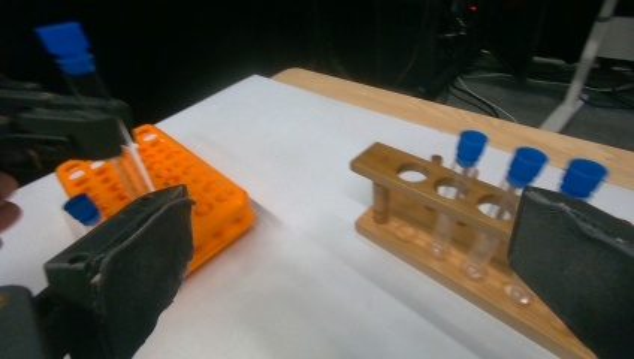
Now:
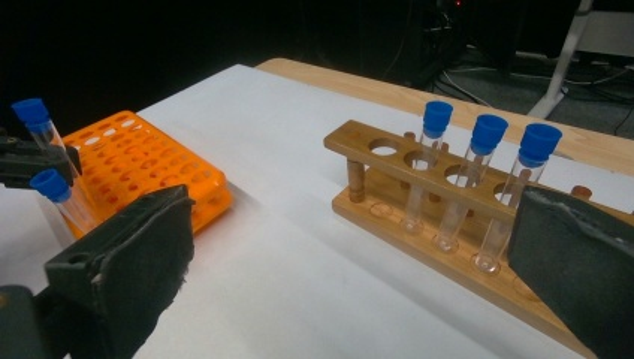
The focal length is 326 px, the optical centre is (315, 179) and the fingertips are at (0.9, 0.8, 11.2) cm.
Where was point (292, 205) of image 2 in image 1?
[314, 225]
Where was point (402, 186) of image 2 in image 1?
[427, 207]
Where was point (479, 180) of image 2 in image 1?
[512, 211]
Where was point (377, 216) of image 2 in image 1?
[402, 239]
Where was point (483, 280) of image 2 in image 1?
[515, 312]
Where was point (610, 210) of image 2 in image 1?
out of view
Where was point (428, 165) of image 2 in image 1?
[458, 192]
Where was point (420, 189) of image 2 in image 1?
[451, 217]
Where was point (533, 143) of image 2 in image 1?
[577, 181]
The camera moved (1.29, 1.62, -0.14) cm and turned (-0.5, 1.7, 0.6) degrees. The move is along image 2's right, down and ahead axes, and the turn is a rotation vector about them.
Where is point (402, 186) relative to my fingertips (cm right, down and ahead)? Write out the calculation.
Same point in image 1: (427, 207)
Lens distortion: small
Without the rotation = (427, 207) rotated by (0.5, -1.7, -0.6) degrees = (416, 203)
Parallax in y = 203 − 186 = 17 px
Pixels from centre = 203 − 179 = 24 px
Depth = (focal length × move down − pixels from centre × move ahead) / parallax = (326 × 1.62 − 24 × (-0.14)) / 17 = (528.12 − (-3.36)) / 17 = 531.48 / 17 = 31.3 cm
Right of the camera = (x − centre x) × depth / focal length = (402 − 315) × 31.3 / 326 = 8.4 cm
Down from the camera = (y − centre y) × depth / focal length = (186 − 179) × 31.3 / 326 = 0.7 cm
From the fingertips = (right, down, depth) − fingertips = (8.4, 0.7, 31.3) − (0.9, 0.8, 11.2) = (7.5, -0.1, 20.1) cm
Between the fingers? no
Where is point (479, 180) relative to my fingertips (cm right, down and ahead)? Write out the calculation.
Same point in image 1: (512, 211)
Lens distortion: small
Without the rotation = (512, 211) rotated by (0.5, -1.7, -0.6) degrees = (499, 206)
Parallax in y = 206 − 180 = 26 px
Pixels from centre = 206 − 179 = 27 px
Depth = (focal length × move down − pixels from centre × move ahead) / parallax = (326 × 1.62 − 27 × (-0.14)) / 26 = (528.12 − (-3.78)) / 26 = 531.9 / 26 = 20.5 cm
Right of the camera = (x − centre x) × depth / focal length = (479 − 315) × 20.5 / 326 = 10.3 cm
Down from the camera = (y − centre y) × depth / focal length = (180 − 179) × 20.5 / 326 = 0.1 cm
From the fingertips = (right, down, depth) − fingertips = (10.3, 0.1, 20.5) − (0.9, 0.8, 11.2) = (9.4, -0.7, 9.3) cm
Between the fingers? no
